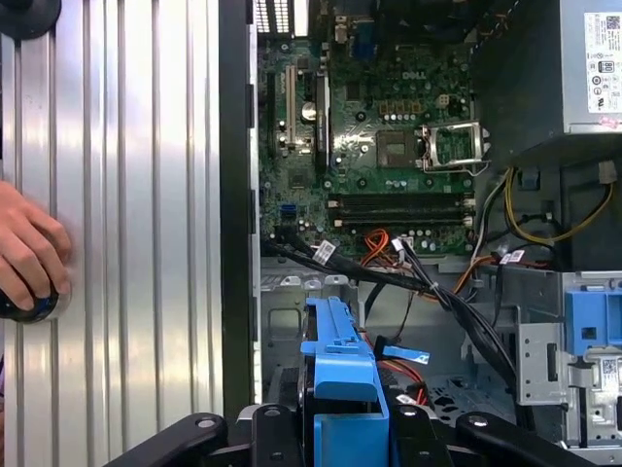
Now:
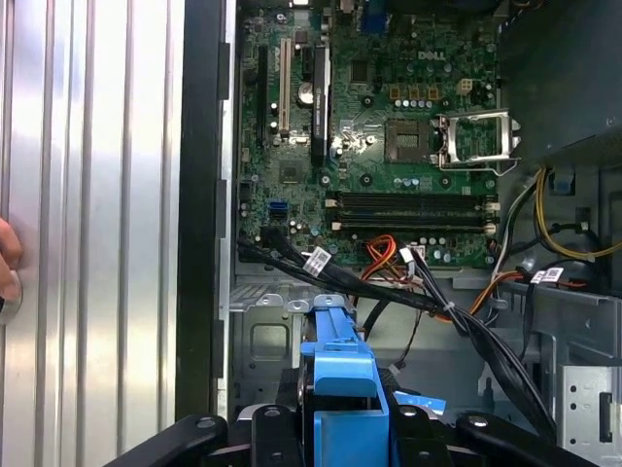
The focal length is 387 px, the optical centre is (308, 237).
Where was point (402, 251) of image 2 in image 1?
[394, 242]
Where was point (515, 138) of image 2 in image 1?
[486, 144]
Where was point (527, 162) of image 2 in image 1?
[497, 164]
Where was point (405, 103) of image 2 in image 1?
[393, 117]
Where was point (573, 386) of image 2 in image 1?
[527, 339]
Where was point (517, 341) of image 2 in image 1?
[491, 312]
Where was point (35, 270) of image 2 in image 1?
[82, 268]
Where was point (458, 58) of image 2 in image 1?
[436, 77]
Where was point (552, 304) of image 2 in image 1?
[516, 279]
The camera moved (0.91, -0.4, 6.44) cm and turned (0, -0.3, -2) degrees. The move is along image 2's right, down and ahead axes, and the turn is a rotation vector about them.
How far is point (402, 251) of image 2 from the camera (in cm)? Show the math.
Match in image 1: (394, 242)
Lens distortion: small
Corrected for the turn = (394, 242) rotated by (0, 0.3, 2) degrees = (396, 245)
Parallax in x = 396 - 402 = -6 px, too small to triangulate
Depth ≈ 30.4 cm
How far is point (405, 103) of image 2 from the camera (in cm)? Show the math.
Match in image 1: (393, 117)
Lens distortion: small
Corrected for the turn = (393, 117) rotated by (0, 0.3, 2) degrees = (399, 120)
Parallax in y = 120 - 103 = 17 px
Pixels from centre = 120 - 237 = -117 px
Depth = (focal length · move down - pixels from centre · move ahead) / parallax = (387 · (-0.4) - (-117) · 6.44) / 17 = (-154.8 - (-753.48)) / 17 = 598.68 / 17 = 35.2 cm
